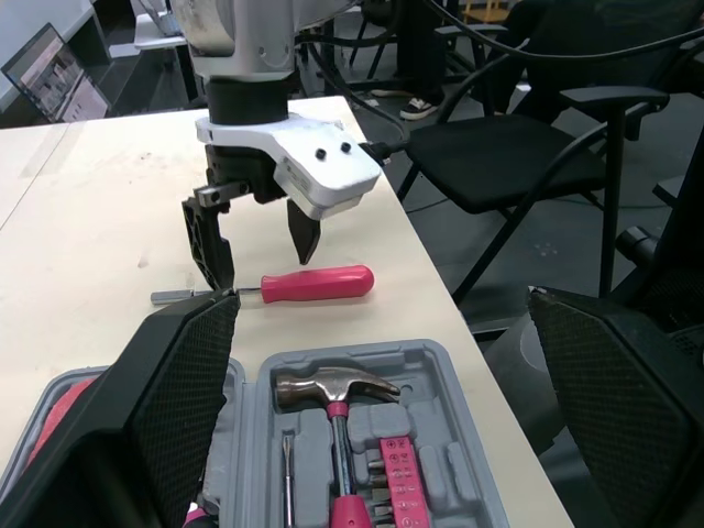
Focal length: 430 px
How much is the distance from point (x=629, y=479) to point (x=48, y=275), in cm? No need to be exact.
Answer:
44 centimetres.
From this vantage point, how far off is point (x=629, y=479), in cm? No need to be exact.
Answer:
7 centimetres.
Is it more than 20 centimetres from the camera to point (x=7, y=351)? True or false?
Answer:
True.
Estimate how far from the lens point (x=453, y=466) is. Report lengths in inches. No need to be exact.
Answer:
9 inches.
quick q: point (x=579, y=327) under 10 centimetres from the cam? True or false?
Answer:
True.
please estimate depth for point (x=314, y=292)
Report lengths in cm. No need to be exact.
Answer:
33 centimetres.
